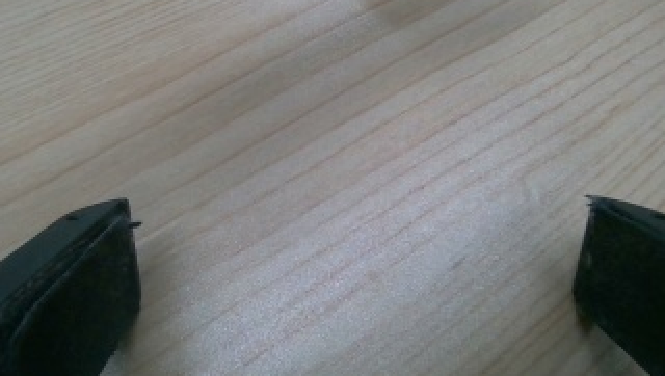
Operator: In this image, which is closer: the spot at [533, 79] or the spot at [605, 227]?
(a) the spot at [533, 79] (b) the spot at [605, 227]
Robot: b
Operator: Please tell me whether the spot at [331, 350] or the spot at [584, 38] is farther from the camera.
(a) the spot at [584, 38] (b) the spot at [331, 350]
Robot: a
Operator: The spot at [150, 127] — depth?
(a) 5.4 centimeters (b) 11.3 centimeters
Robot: b
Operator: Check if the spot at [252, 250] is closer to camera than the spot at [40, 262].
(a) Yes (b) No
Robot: b
